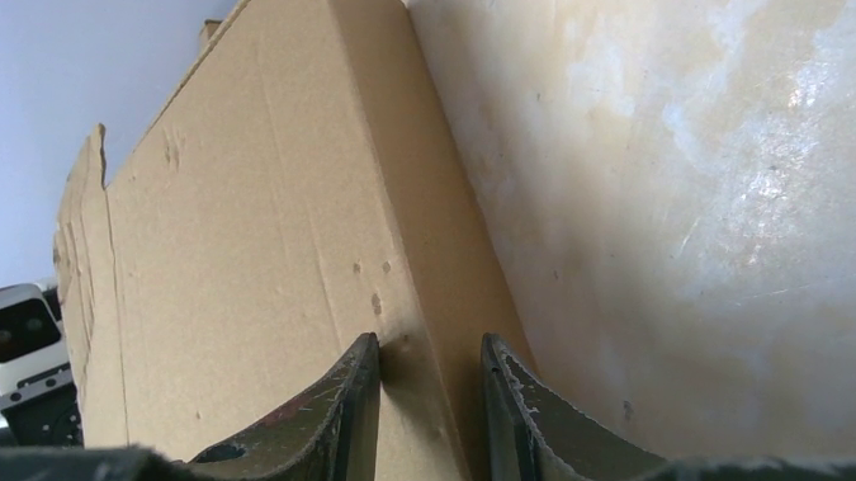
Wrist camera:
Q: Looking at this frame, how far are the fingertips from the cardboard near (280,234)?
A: 2.9 in
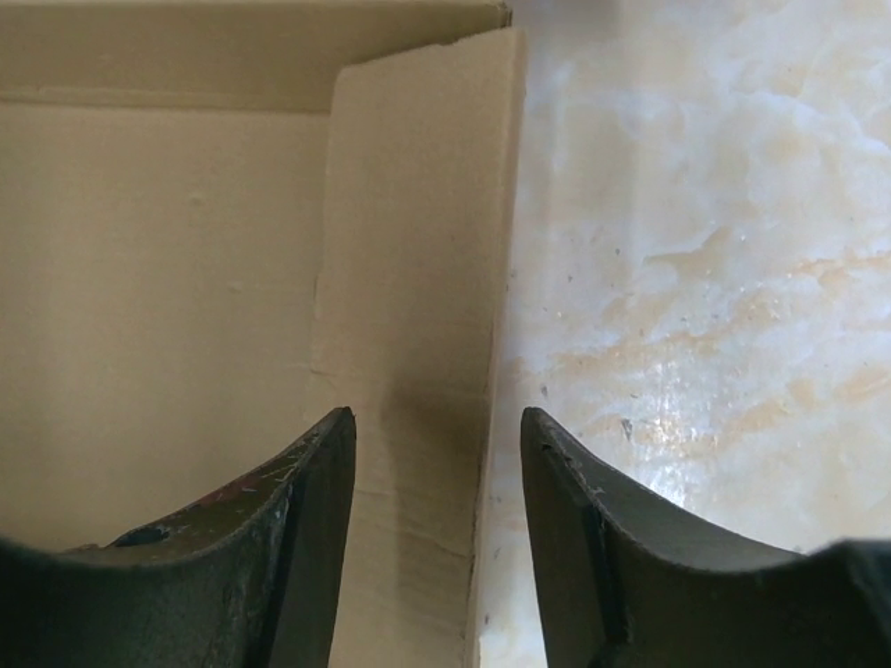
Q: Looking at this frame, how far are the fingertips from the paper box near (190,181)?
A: 5.5 in
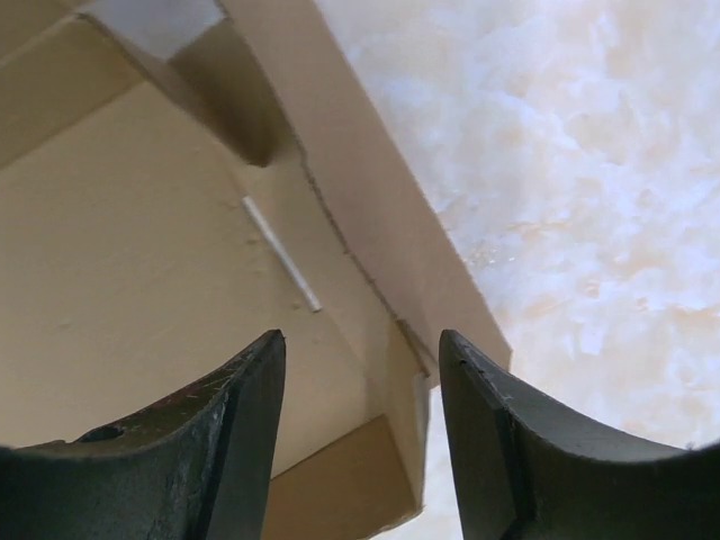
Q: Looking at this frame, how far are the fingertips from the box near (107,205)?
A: 5.1 in
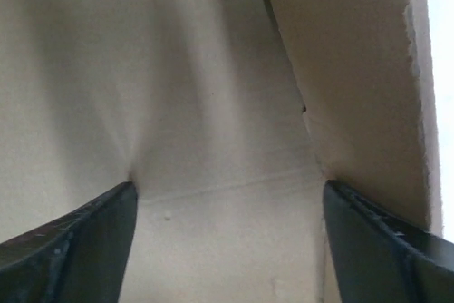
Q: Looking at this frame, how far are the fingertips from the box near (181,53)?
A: 2.1 in
